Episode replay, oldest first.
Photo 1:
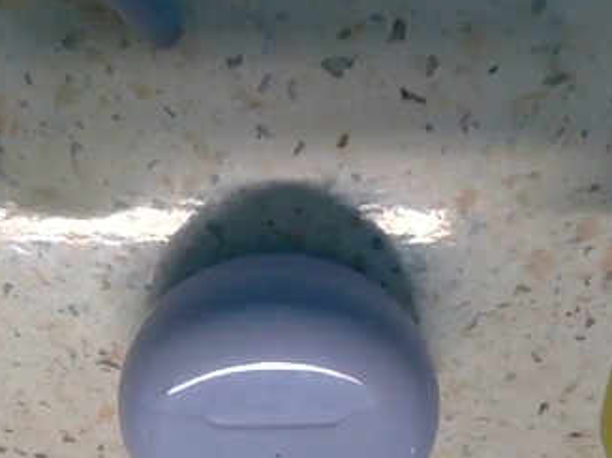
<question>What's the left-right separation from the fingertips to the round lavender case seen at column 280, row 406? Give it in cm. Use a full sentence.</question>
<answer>The horizontal offset in the image from the tool tip to the round lavender case seen at column 280, row 406 is 0.1cm left.</answer>
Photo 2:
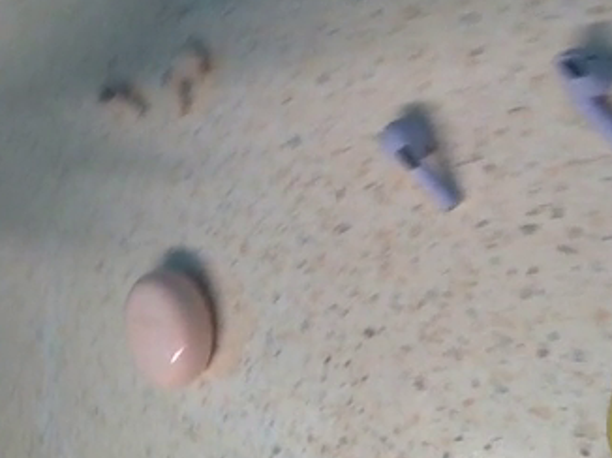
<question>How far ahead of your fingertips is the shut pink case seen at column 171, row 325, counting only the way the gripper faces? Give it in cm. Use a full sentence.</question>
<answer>Along the gripper's pointing direction, the shut pink case seen at column 171, row 325 lies ahead of the fingertips by 16.5cm.</answer>
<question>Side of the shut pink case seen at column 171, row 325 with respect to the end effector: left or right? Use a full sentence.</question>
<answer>Relative to the gripper, the shut pink case seen at column 171, row 325 is on the left.</answer>
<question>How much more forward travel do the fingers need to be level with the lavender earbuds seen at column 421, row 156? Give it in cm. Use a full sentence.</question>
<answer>In the gripper's forward direction, the gap from the tips to the lavender earbuds seen at column 421, row 156 measures 13.1cm.</answer>
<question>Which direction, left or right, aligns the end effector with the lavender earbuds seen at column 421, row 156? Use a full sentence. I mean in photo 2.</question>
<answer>Measured against the claw, the lavender earbuds seen at column 421, row 156 lie right.</answer>
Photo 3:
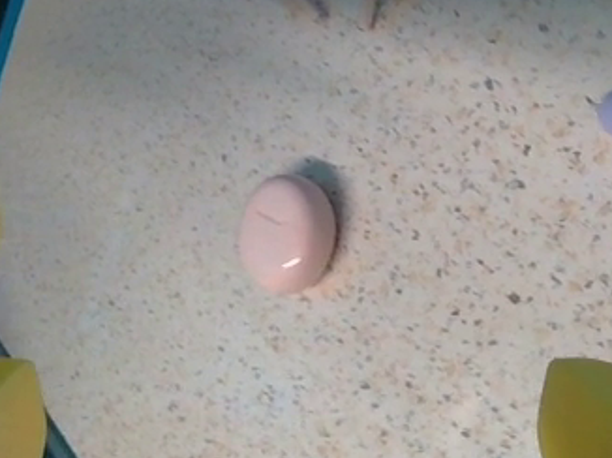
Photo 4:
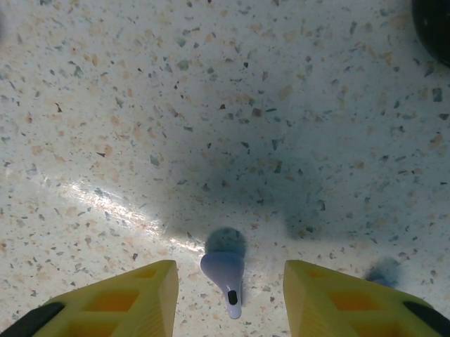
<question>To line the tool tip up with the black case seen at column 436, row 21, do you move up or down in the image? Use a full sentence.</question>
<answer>As shown by the wrist cam, the gripper reaches the black case seen at column 436, row 21 in aim by moving up.</answer>
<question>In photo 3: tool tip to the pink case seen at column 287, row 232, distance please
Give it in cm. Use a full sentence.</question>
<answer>From the end effector fingertips to the pink case seen at column 287, row 232 it is 20.1cm.</answer>
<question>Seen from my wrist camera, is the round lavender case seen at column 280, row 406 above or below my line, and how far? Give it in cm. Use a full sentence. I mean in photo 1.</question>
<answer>To bring the jaws onto the round lavender case seen at column 280, row 406 vertically in the wrist view, the gripper should travel 1.0cm down.</answer>
